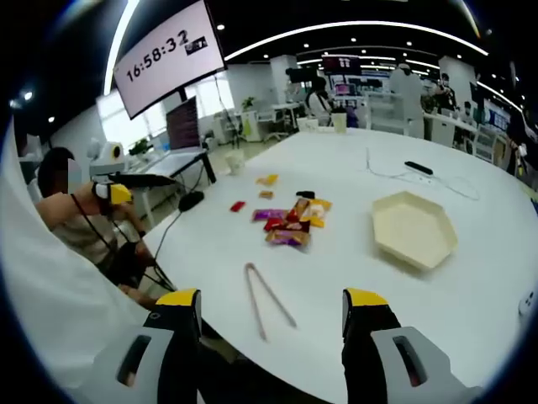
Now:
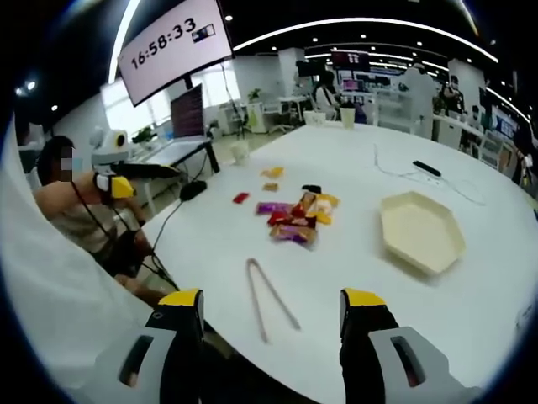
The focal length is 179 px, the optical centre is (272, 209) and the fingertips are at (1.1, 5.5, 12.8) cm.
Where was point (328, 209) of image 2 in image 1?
[321, 212]
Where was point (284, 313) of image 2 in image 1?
[282, 313]
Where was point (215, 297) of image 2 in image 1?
[215, 302]
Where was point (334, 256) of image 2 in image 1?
[328, 257]
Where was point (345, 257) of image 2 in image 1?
[338, 258]
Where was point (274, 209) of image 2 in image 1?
[270, 216]
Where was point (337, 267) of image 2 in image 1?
[332, 268]
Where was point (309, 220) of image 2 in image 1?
[303, 225]
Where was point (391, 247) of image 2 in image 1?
[384, 247]
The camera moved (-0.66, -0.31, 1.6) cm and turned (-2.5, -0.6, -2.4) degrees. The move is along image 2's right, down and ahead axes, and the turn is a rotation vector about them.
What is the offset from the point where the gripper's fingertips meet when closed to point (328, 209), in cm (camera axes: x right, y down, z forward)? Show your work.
In image 1: (321, 212)
Lens distortion: small
Corrected for the turn = (321, 212) rotated by (2.5, 0.6, 2.4) degrees = (323, 206)
Parallax in x = 323 − 328 = -5 px, too small to triangulate
Estimated depth ≈ 35.9 cm
Right of the camera ≈ 11.7 cm
Down from the camera ≈ 0.0 cm
From the fingertips = (right, down, depth) − fingertips = (11.7, 0.0, 35.9) − (1.1, 5.5, 12.8) = (10.6, -5.5, 23.1) cm
Between the fingers? no
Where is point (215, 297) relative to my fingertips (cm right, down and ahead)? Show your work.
In image 1: (215, 302)
Lens distortion: too large to triangulate
Estimated depth ≈ 25.5 cm
Right of the camera ≈ -9.2 cm
Down from the camera ≈ 14.4 cm
From the fingertips = (right, down, depth) − fingertips = (-9.2, 14.4, 25.5) − (1.1, 5.5, 12.8) = (-10.3, 8.9, 12.7) cm
Between the fingers? no
